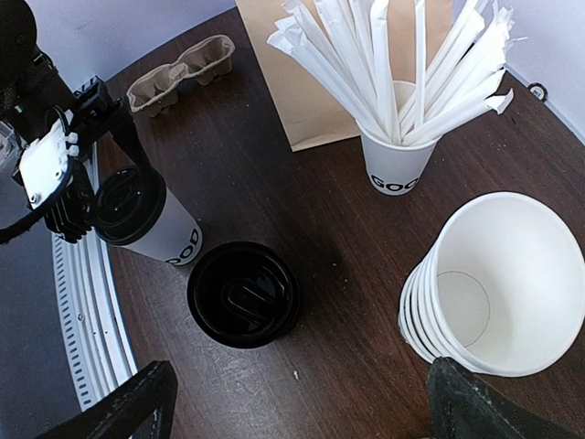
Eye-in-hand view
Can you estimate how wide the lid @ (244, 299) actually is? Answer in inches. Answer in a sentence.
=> The real-world width of the lid @ (244, 299) is close to 3.4in.
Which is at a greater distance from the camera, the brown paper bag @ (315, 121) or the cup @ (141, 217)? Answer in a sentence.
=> Given the brown paper bag @ (315, 121) and the cup @ (141, 217), the farther one from the lens is the brown paper bag.
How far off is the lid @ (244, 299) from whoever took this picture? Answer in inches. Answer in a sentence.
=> Measured from the camera, the lid @ (244, 299) is 9.8in away.
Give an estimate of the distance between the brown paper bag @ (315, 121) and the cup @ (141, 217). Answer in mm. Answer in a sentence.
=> The distance of the brown paper bag @ (315, 121) from the cup @ (141, 217) is about 224mm.
